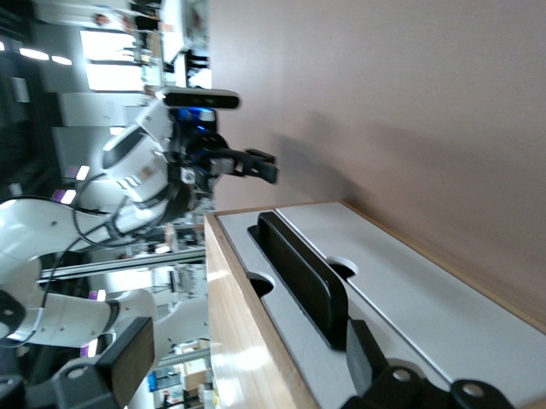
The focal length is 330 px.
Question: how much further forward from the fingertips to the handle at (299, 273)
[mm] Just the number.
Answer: 116

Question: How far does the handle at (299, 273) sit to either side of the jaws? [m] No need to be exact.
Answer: 0.03 to the right

